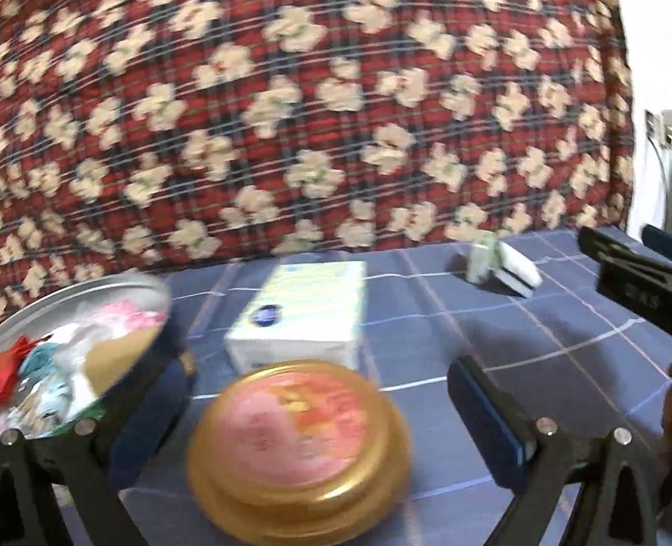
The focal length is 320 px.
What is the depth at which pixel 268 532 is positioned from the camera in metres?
0.098

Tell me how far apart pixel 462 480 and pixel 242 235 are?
40.6 cm

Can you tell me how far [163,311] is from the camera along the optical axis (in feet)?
0.815

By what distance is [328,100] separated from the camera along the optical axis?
37.3 cm

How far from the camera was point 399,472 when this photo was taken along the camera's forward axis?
12.3 centimetres

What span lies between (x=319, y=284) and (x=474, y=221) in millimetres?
346

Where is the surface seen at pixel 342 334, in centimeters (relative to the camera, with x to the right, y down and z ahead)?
(0.5, 4.1, 21.0)

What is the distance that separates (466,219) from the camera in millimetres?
490

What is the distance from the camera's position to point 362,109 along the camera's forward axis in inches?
15.22

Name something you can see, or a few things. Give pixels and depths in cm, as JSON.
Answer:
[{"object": "gold-lidded round container", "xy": [298, 454], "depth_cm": 12.5}, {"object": "round metal tin", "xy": [61, 354], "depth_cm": 18.8}, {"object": "tissue box", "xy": [303, 314], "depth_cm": 23.2}]

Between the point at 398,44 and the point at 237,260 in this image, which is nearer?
the point at 398,44

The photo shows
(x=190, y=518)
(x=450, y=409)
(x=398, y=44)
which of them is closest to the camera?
(x=190, y=518)

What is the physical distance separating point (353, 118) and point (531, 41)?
14.83 inches

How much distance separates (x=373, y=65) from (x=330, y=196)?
0.199m

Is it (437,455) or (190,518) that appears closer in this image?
(190,518)

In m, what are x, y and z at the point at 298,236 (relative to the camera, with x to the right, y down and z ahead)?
(-0.056, -0.053, 0.463)

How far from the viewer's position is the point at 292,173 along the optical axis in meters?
0.413

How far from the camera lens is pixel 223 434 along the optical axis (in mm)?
134
